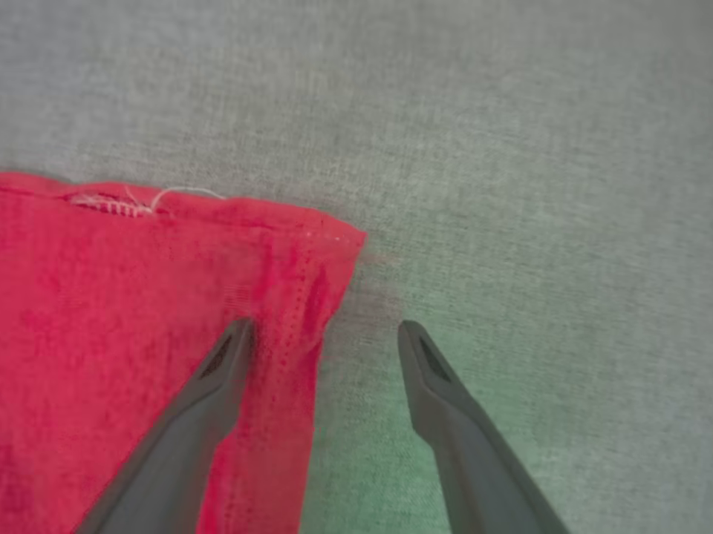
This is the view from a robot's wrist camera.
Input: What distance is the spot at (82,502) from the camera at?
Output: 9.2 centimetres
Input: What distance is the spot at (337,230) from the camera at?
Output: 11.0 centimetres
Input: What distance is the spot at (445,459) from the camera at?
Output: 7.6 centimetres
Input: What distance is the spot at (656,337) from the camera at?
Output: 13.4 centimetres
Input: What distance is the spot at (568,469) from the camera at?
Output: 12.5 centimetres
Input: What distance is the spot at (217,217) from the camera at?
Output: 10.4 centimetres
